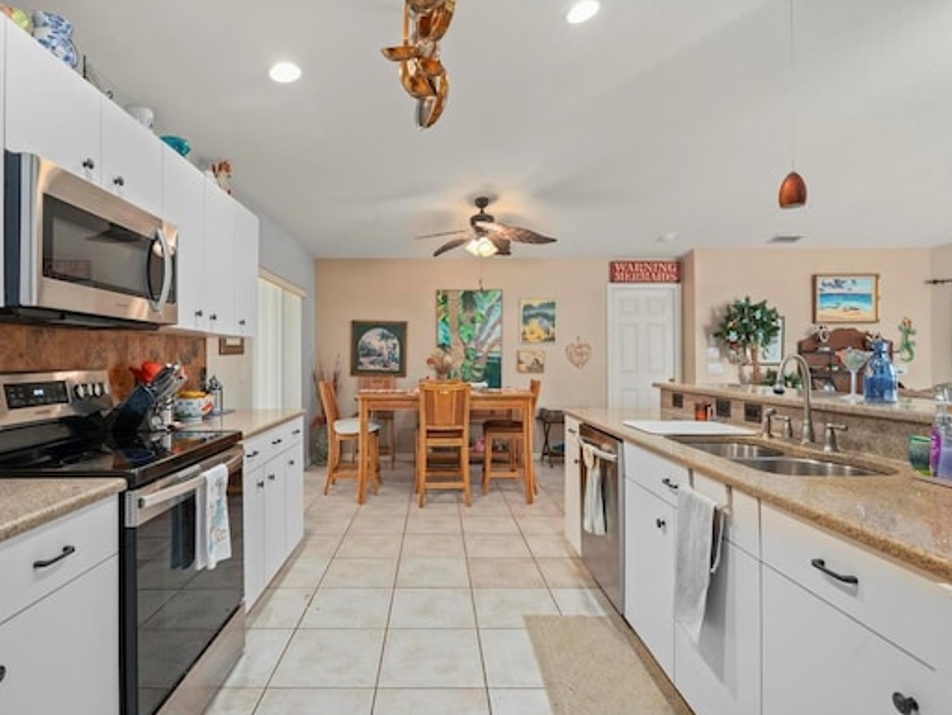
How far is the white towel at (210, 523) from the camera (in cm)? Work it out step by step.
Endpoints: (213, 466), (213, 569)
Real size ≈ 34.0 cm
Apparent size = 569 − 466 = 103 px
Focal length ≈ 490 px
Depth = focal length × real size ÷ apparent size = 490 × 34.0 ÷ 103 = 161.7 cm
